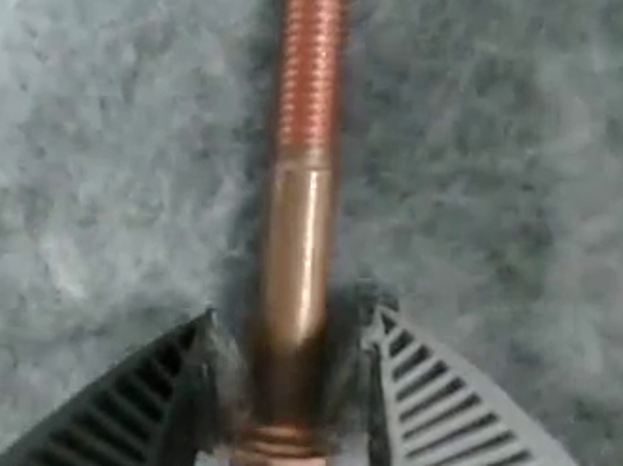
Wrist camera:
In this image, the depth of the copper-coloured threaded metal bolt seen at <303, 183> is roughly 115 millimeters.
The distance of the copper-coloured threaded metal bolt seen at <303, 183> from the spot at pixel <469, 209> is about 24 millimeters.
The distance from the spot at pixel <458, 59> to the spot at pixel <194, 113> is 37 millimeters.
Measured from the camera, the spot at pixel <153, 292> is 125 millimeters away.
